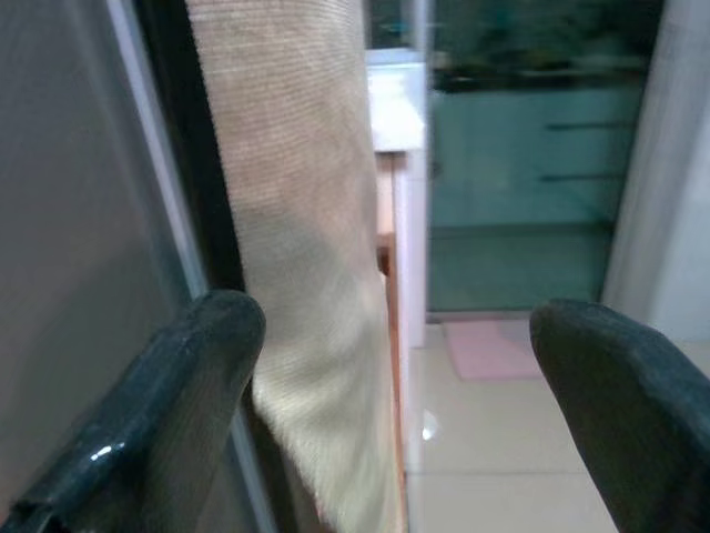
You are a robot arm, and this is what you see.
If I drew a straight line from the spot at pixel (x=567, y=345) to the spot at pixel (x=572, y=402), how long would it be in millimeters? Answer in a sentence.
The straight-line distance between the spot at pixel (x=567, y=345) and the spot at pixel (x=572, y=402) is 11 millimeters.
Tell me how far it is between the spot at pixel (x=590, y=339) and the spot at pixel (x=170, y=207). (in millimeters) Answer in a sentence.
Between the spot at pixel (x=590, y=339) and the spot at pixel (x=170, y=207), the distance is 106 millimeters.
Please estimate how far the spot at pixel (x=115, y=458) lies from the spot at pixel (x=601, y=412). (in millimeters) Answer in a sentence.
The segment joining the spot at pixel (x=115, y=458) and the spot at pixel (x=601, y=412) has a length of 73 millimeters.
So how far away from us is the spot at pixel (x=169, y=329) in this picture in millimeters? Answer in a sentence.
In camera coordinates, the spot at pixel (x=169, y=329) has a depth of 77 millimeters.
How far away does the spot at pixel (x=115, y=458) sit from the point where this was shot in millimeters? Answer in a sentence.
From where the picture was taken, the spot at pixel (x=115, y=458) is about 56 millimeters away.
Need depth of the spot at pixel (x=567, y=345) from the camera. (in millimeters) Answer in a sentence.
The depth of the spot at pixel (x=567, y=345) is 89 millimeters.
